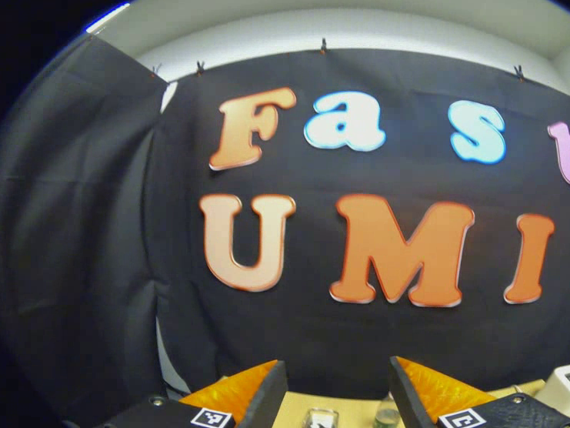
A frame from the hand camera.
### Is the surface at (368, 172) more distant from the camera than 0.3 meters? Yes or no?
yes

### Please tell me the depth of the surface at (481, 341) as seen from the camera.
Depth: 0.409 meters.

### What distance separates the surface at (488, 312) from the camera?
It's 0.407 meters away.

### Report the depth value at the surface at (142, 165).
Depth: 0.600 meters.

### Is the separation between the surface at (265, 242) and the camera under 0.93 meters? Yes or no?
yes

